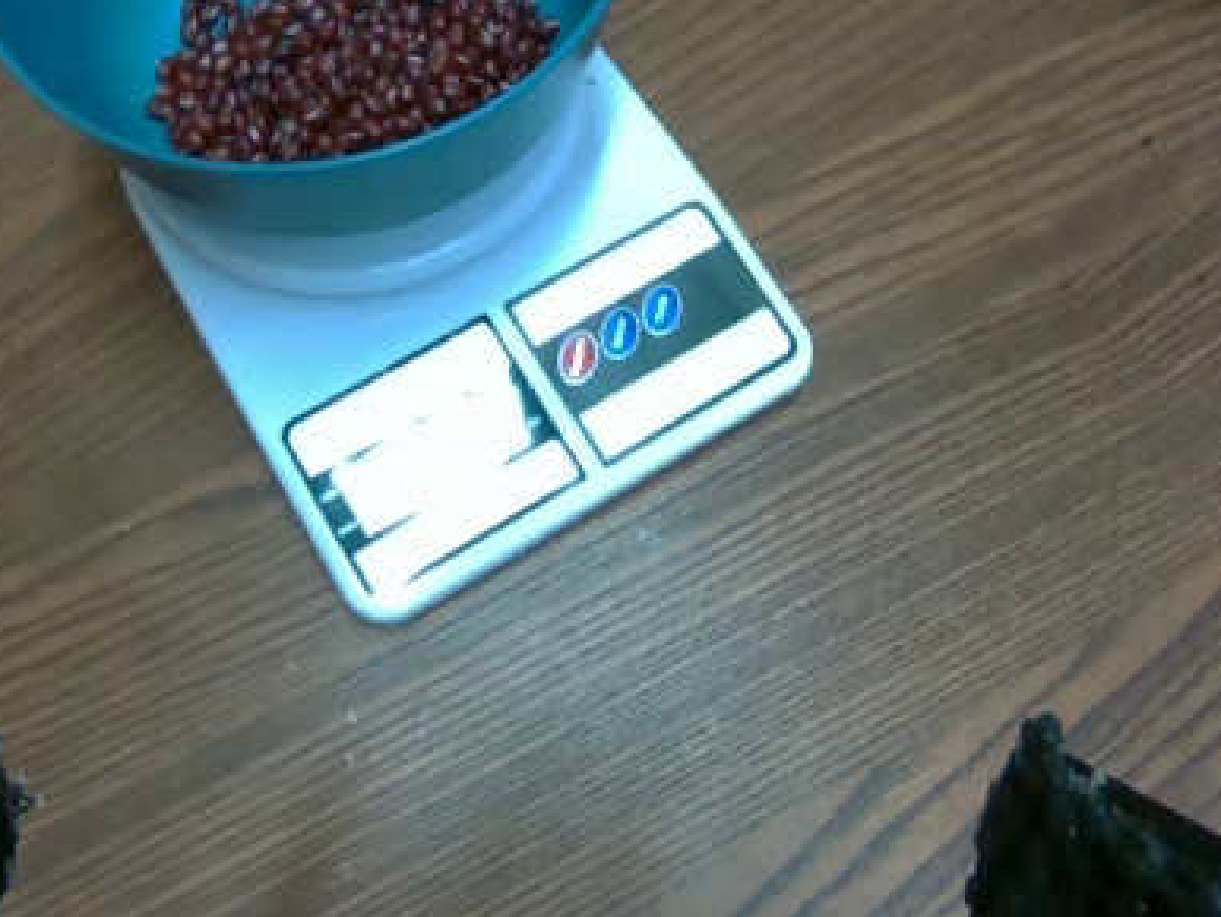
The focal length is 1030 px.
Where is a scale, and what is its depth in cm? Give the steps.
Position in the image: (485, 358)
Endpoints: (244, 409), (683, 158)
Size in pixels = sqrt((683 - 244)**2 + (409 - 158)**2) = 506 px
True size ~ 15.0 cm
Distance = focal length * true size / size in pixels = 1030 * 15.0 / 506 = 30.5 cm
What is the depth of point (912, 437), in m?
0.30
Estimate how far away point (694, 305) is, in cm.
29.9
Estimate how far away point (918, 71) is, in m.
0.35
